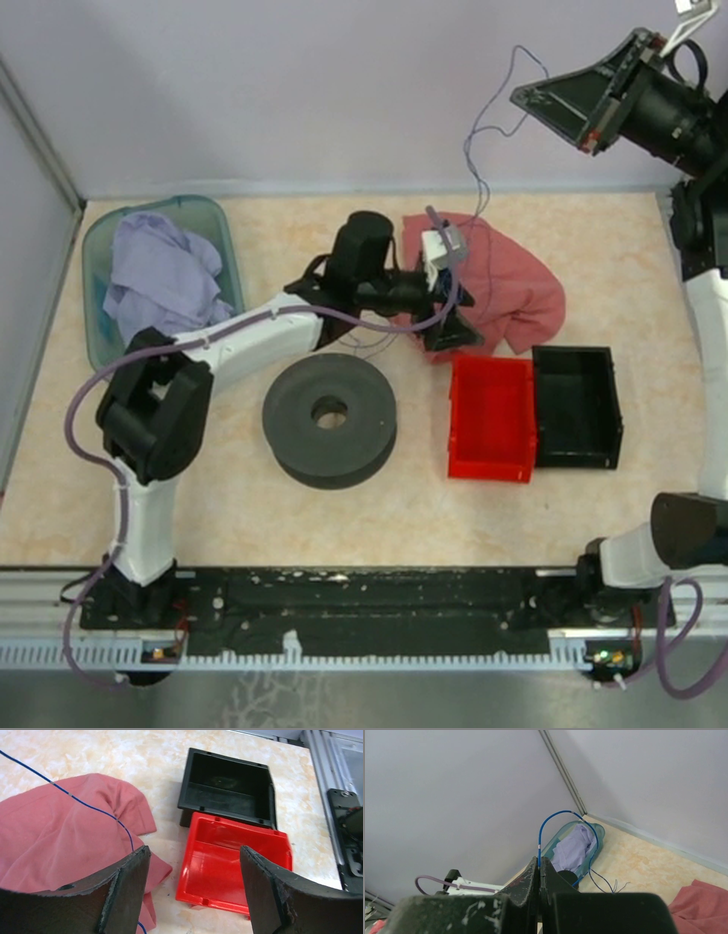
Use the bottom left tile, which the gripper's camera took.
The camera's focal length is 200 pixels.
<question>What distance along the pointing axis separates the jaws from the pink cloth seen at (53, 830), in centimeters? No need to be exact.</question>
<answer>Approximately 10 centimeters.</answer>
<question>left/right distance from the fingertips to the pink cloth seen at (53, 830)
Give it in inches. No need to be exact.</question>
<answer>8 inches left.</answer>
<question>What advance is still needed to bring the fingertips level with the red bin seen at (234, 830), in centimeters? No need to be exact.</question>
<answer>Approximately 10 centimeters.</answer>
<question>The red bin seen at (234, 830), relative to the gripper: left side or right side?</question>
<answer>Right.</answer>
